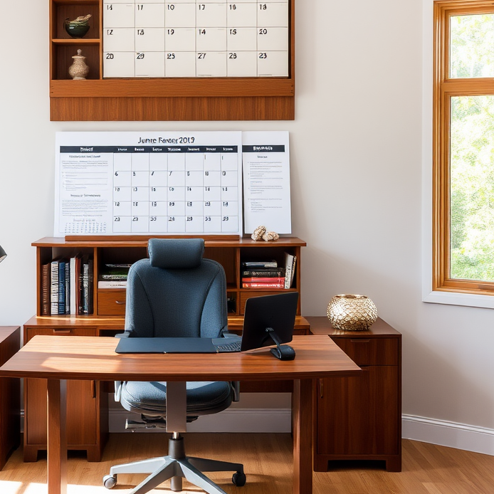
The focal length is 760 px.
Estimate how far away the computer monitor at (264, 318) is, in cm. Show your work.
Endpoints: (297, 292), (242, 351)
Physical size ≈ 31.7 cm
Size in the image = sqrt((297 - 242)^2 + (351 - 292)^2) = 81 px
Distance from the camera = focal length * physical size / size in the image = 760 * 31.7 / 81 = 297.4 cm
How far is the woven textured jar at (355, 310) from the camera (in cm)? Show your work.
Endpoints: (326, 312), (377, 312)
Physical size ≈ 25.8 cm
Size in the image = 377 - 326 = 51 px
Distance from the camera = focal length * physical size / size in the image = 760 * 25.8 / 51 = 384.5 cm
